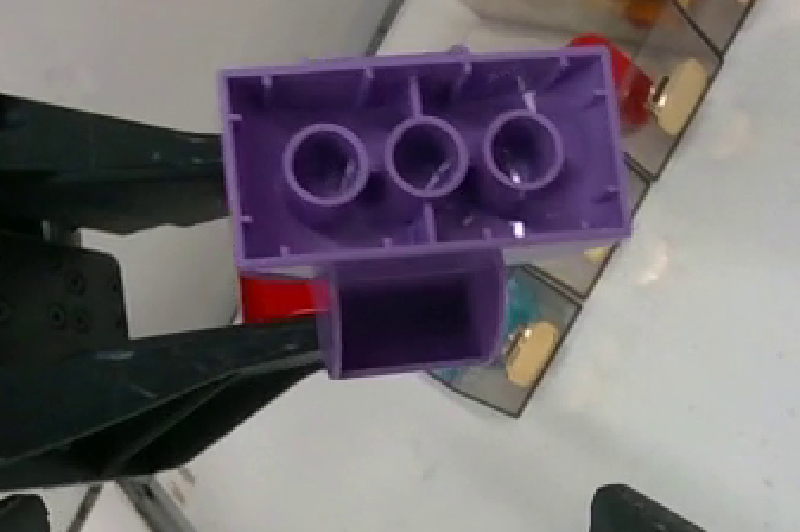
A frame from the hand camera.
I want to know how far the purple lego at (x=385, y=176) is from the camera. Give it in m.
Approximately 0.148 m.
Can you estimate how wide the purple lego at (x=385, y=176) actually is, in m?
Approximately 0.062 m.
